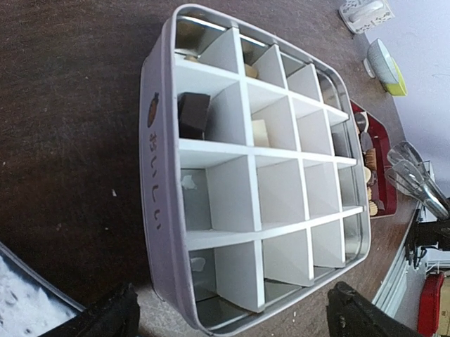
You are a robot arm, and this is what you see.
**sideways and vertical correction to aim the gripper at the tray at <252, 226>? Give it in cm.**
Lining the jaws up with the tray at <252, 226> requires a translation of 1.0 centimeters to the right and 1.0 centimeters up.

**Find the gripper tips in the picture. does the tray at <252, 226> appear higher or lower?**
The tray at <252, 226> is higher in the picture.

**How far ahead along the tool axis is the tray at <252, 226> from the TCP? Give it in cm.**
The axial distance from the jaws to the tray at <252, 226> is 4.0 centimeters.

